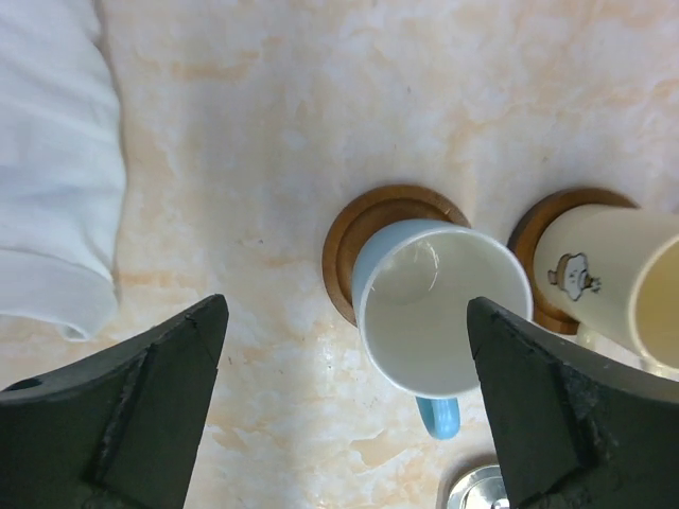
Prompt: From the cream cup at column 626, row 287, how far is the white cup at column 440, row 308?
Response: roughly 103 millimetres

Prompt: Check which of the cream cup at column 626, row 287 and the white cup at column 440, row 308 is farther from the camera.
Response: The white cup is more distant.

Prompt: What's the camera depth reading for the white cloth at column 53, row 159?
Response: The camera is 255 millimetres from the white cloth at column 53, row 159.

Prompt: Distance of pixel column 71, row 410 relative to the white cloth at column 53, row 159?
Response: It comes to 248 millimetres.

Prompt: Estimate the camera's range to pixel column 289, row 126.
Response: Around 276 millimetres.

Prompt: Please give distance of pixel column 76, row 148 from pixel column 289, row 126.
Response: 133 millimetres

